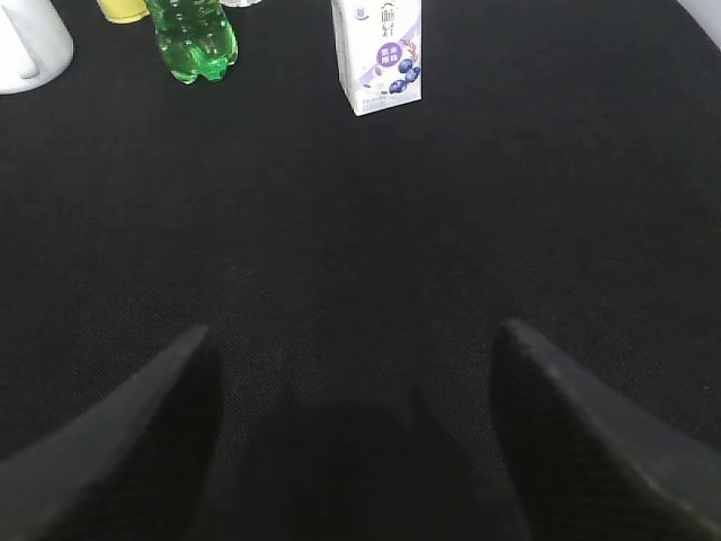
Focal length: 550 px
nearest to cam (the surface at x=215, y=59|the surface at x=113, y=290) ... the surface at x=113, y=290
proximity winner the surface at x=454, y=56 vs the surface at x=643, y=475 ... the surface at x=643, y=475
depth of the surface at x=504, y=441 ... 113 mm
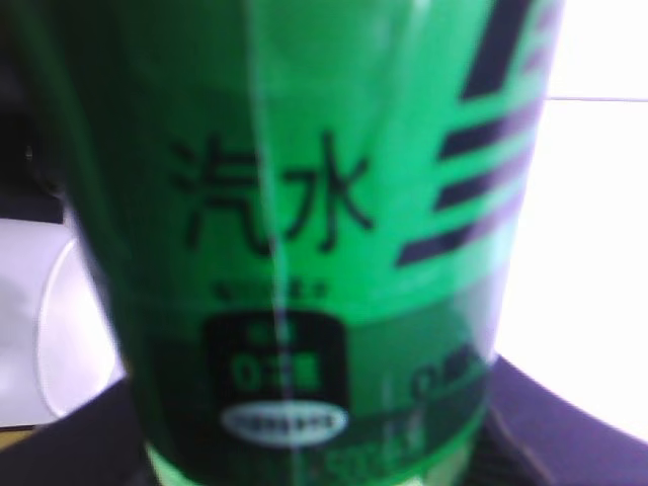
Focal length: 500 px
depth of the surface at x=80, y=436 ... 65 mm
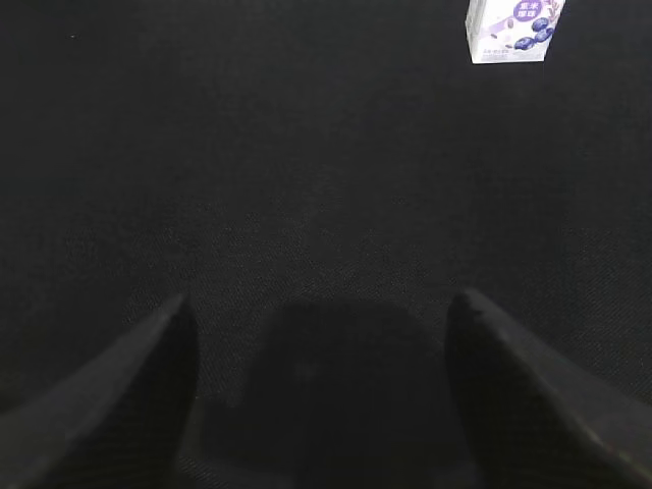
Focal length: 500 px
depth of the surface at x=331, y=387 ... 254 mm
